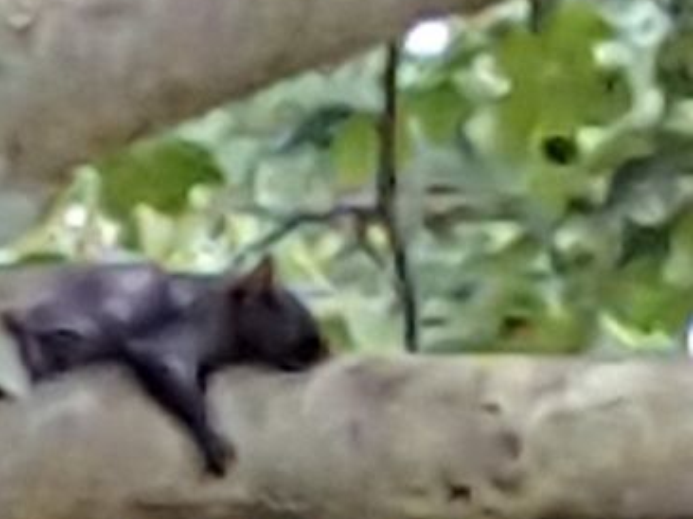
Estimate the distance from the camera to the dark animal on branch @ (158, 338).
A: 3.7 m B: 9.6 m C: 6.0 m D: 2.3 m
A
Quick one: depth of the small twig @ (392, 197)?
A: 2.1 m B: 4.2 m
B
